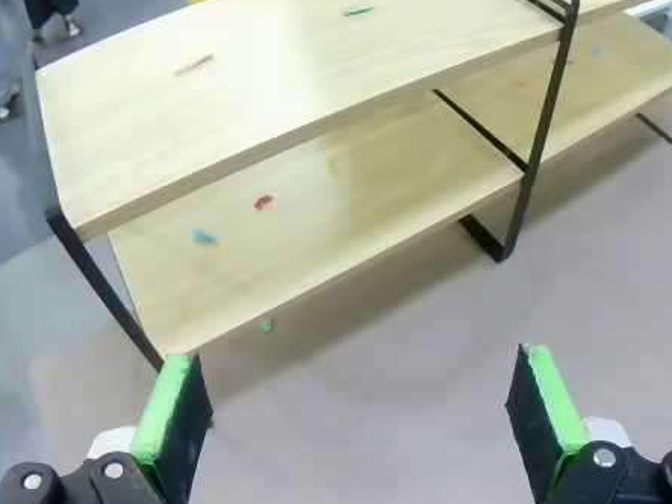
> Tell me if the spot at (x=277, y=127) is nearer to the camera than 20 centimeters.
no
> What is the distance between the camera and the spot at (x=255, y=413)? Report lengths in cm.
57.1 centimeters
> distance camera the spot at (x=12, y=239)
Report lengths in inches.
73.7 inches
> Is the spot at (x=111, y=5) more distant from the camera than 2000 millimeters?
yes
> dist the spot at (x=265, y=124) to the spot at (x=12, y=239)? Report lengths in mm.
1955 millimeters
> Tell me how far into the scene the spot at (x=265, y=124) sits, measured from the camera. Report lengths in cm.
33.4 centimeters
